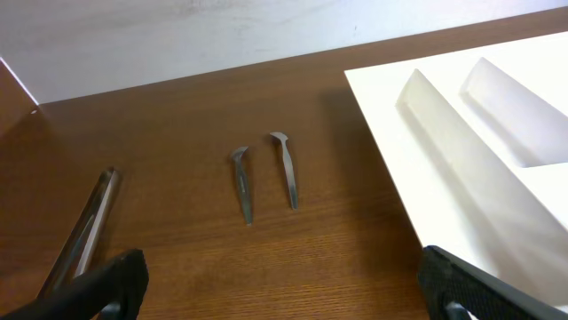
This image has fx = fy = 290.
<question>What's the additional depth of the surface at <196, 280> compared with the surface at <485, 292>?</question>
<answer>The surface at <196, 280> sits 19.0 centimetres further back.</answer>
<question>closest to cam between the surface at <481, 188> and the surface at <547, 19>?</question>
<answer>The surface at <481, 188> is closest.</answer>
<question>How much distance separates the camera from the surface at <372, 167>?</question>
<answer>It's about 32.2 centimetres away.</answer>
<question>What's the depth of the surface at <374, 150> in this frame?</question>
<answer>Approximately 34.0 centimetres.</answer>
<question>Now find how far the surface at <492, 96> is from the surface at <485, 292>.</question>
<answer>Around 36.7 centimetres, point to point.</answer>
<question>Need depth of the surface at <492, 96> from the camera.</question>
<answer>34.8 centimetres or so.</answer>
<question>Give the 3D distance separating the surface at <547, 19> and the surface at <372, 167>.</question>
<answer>About 50.6 centimetres apart.</answer>
